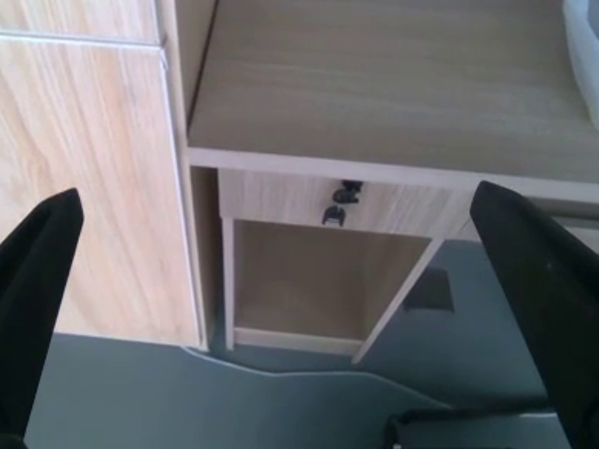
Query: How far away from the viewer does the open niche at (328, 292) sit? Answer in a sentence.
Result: It's 1067 mm away.
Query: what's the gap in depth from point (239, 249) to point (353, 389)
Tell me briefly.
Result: Just about 280 mm.
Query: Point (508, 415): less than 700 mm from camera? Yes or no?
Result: no
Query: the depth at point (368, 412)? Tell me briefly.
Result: Maybe 1077 mm.
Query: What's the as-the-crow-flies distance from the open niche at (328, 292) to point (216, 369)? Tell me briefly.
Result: Estimated: 288 mm.
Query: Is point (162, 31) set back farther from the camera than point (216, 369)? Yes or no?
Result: no
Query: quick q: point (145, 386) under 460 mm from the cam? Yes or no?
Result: no
